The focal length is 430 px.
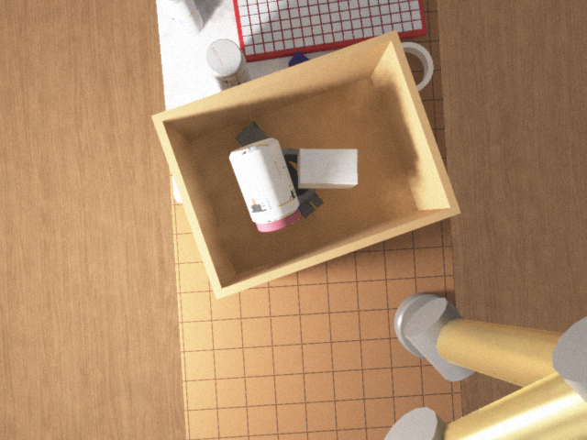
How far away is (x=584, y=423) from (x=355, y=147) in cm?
56.4

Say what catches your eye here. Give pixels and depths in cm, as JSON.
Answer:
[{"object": "keyboard", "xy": [320, 25], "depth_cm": 81.1}, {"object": "block", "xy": [327, 169], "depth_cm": 67.9}, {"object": "jar", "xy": [266, 184], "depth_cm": 63.9}]

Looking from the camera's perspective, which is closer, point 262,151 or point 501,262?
point 262,151

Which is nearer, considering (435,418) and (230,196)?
(435,418)

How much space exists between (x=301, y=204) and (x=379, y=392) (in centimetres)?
39.6

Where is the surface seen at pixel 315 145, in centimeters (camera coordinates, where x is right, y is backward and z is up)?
(4.2, -82.5, 14.4)

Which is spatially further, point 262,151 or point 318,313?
point 318,313

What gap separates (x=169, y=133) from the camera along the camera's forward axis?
0.676 meters

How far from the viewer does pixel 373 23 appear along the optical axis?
811mm

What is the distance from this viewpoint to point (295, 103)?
2.703ft

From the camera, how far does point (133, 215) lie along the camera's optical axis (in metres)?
1.754

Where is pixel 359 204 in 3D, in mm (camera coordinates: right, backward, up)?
(129, -825, 29)

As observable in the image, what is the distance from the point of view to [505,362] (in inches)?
20.20

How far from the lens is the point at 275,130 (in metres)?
0.824

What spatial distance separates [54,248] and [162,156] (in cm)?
58.5

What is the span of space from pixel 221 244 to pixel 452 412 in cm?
55.3

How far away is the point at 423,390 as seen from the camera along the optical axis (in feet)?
2.721

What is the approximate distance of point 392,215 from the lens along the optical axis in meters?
0.825
